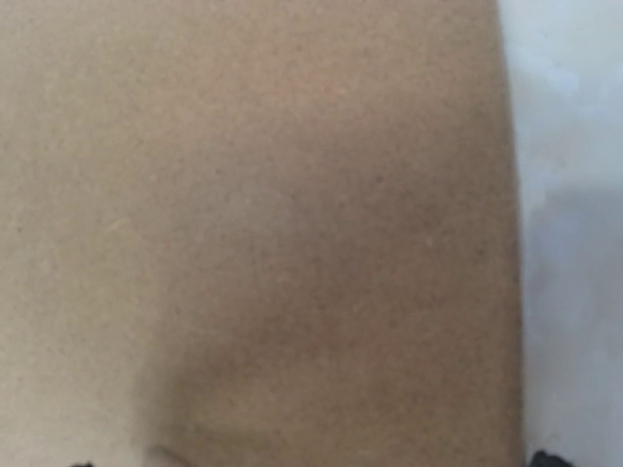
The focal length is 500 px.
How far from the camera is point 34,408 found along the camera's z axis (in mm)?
113

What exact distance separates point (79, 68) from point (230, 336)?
77 millimetres

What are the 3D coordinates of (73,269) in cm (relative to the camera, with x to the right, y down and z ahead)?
(-5.6, 0.9, 11.3)

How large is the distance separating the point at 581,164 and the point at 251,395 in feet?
0.279

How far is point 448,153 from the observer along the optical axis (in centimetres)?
10.0

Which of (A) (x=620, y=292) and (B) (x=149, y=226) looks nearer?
(A) (x=620, y=292)

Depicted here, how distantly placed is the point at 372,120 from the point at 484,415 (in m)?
0.066

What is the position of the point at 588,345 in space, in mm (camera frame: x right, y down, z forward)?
(58, 23, 92)

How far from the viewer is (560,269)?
9.4 cm

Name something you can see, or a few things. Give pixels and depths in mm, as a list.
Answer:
- board (253,195): 107 mm

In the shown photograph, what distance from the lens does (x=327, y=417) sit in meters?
0.102

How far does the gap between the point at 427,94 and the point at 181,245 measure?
63mm

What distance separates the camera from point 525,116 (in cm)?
9.7

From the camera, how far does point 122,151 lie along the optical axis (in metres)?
0.113

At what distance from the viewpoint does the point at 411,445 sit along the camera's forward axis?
0.323 feet

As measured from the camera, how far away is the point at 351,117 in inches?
4.09
